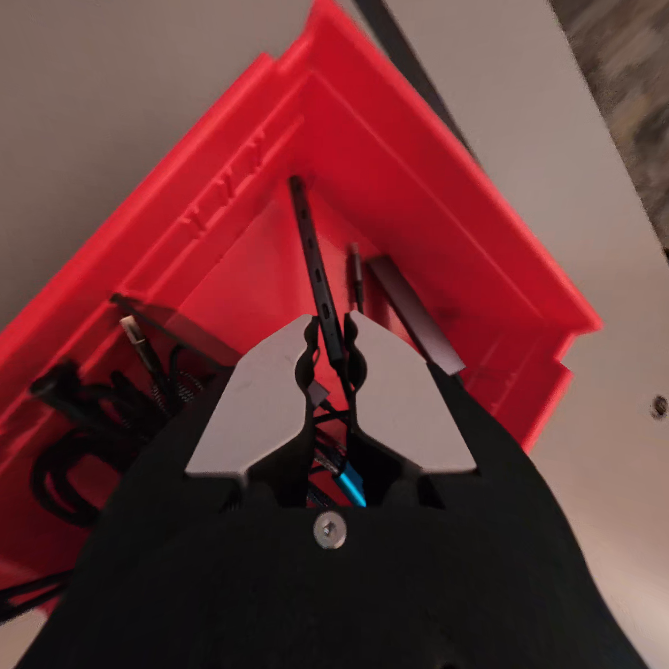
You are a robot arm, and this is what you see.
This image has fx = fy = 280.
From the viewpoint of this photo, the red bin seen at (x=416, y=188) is 15.5 centimeters away.
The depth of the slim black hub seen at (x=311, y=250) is 14.3 centimeters.
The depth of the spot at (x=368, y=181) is 17.2 centimeters.
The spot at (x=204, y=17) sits 18.8 centimeters from the camera.
